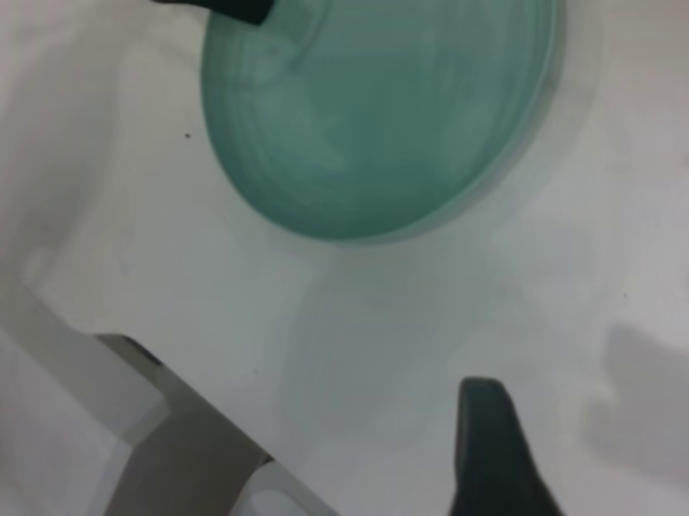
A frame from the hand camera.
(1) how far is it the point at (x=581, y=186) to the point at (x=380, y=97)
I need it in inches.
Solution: 4
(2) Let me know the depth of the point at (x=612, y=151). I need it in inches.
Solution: 12
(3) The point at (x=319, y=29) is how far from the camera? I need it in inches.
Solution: 14
